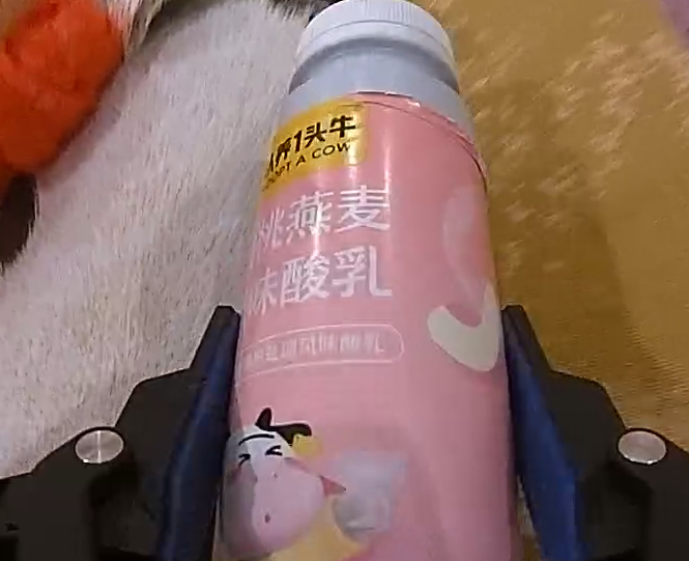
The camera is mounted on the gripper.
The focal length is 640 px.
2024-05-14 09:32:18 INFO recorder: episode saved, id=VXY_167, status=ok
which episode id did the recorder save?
VXY_167
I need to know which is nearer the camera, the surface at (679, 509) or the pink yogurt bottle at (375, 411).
surface at (679, 509)
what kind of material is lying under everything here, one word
Fabric
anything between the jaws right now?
Yes, a pink bottle with a white cap and a cartoon cow on it.
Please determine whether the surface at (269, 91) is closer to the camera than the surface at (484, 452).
no
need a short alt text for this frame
Pink drink bottle between gripper jaws
